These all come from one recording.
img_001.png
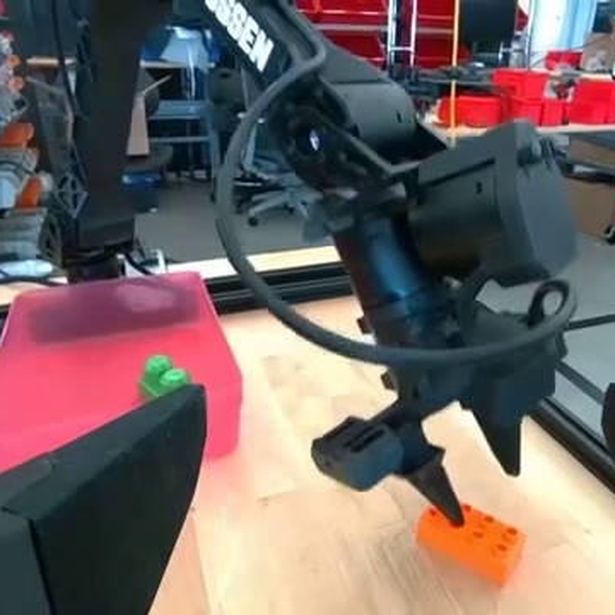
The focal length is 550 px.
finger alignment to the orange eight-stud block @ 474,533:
right 6.6 cm, down 20.1 cm
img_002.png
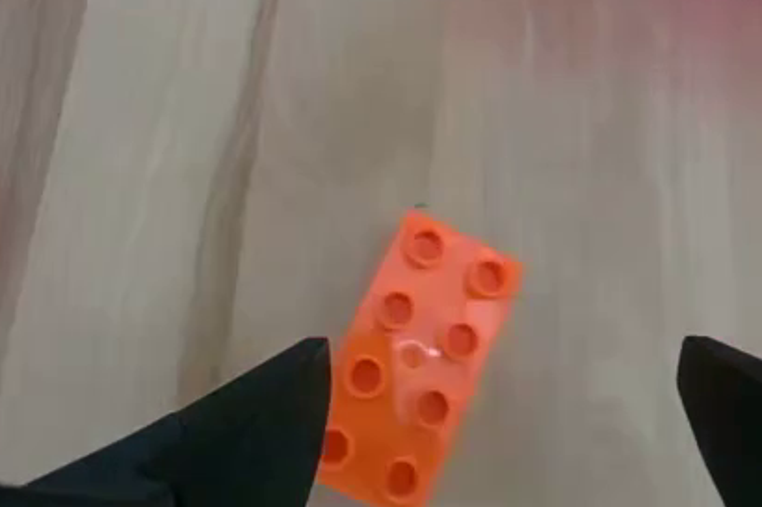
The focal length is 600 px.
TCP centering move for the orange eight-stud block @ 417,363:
left 1.7 cm, down 1.2 cm
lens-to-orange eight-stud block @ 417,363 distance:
13.1 cm
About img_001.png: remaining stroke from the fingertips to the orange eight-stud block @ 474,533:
18.5 cm
